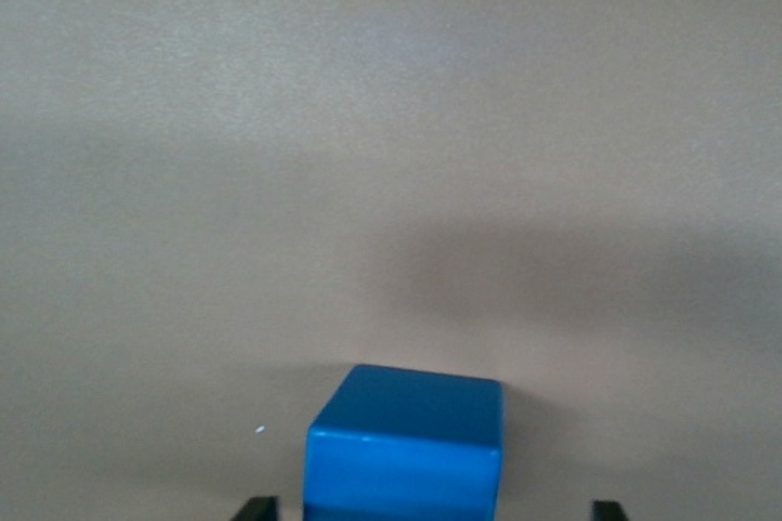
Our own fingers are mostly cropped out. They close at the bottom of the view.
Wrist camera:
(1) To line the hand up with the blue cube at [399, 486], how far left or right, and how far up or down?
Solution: left 9 millimeters; up 19 millimeters
